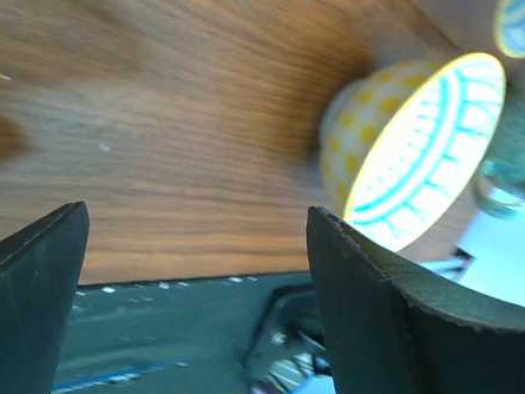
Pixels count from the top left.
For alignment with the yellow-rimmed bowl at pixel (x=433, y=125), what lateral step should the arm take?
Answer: Right by 13.4 cm.
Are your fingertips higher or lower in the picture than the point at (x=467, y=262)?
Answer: Higher.
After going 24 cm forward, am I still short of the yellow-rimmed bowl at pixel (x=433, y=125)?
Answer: No.
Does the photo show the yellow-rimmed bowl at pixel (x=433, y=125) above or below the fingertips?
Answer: Above.
